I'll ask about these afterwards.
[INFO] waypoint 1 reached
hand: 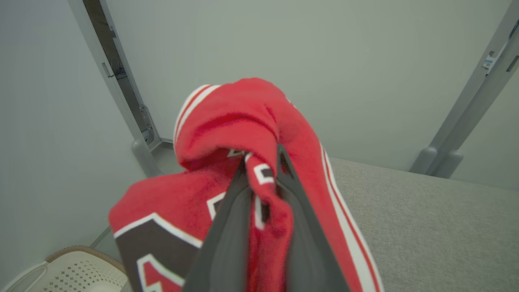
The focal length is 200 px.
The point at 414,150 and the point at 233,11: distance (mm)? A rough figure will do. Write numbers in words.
Six hundred seventeen millimetres.
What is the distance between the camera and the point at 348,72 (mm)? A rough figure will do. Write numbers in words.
Four hundred eighty-four millimetres.
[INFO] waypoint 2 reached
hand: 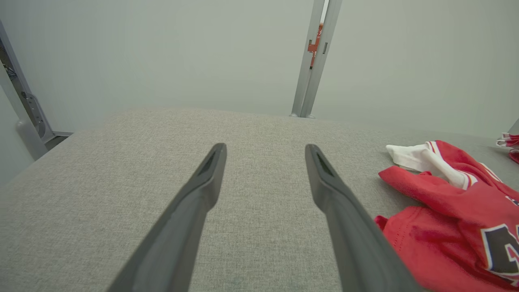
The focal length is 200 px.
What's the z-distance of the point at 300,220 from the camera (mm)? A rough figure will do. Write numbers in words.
Two hundred thirteen millimetres.
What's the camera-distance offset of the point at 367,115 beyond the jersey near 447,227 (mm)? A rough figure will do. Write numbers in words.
Five hundred ninety-eight millimetres.
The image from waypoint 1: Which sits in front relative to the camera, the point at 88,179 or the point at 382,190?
The point at 382,190.
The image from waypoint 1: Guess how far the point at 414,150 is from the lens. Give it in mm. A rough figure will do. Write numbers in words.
Five hundred forty-nine millimetres.
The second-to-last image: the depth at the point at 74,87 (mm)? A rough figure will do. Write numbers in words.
Three hundred eighty-five millimetres.
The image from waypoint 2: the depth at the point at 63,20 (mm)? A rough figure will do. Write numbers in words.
Five hundred sixty-seven millimetres.
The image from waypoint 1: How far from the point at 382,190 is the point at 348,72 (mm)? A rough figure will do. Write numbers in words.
Three hundred twenty-one millimetres.
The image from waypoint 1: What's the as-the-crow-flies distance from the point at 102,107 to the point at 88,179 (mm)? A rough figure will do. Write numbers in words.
One hundred seventy-one millimetres.
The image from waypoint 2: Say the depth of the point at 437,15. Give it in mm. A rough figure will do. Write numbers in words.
Five hundred ninety-eight millimetres.
